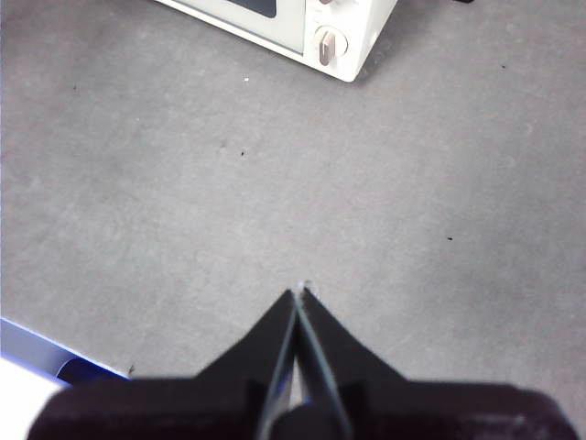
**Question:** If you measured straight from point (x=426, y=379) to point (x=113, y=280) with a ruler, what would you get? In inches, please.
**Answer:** 12.9 in

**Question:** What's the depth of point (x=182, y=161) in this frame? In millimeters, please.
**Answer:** 466 mm

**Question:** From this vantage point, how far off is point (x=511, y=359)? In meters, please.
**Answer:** 0.413 m

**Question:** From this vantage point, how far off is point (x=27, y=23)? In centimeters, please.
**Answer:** 51.5 cm

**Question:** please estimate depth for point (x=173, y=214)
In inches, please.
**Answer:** 17.6 in

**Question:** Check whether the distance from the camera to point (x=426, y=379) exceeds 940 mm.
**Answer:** No

